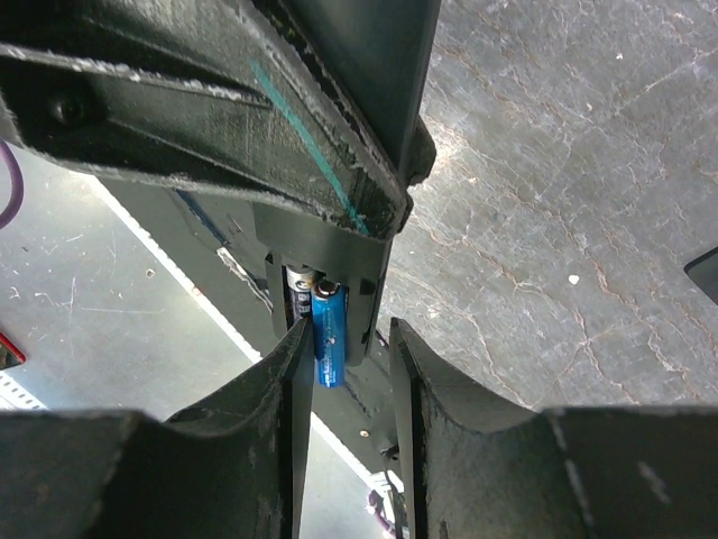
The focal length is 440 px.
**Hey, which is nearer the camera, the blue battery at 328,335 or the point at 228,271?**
the blue battery at 328,335

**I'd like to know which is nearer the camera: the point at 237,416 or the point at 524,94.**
the point at 237,416

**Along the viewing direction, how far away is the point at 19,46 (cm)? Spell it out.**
eight centimetres

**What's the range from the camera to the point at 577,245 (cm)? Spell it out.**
twenty-eight centimetres

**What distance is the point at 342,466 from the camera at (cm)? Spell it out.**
forty-seven centimetres

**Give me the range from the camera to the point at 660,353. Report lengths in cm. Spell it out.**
thirty-one centimetres

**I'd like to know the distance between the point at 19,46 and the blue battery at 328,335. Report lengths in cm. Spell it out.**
ten centimetres

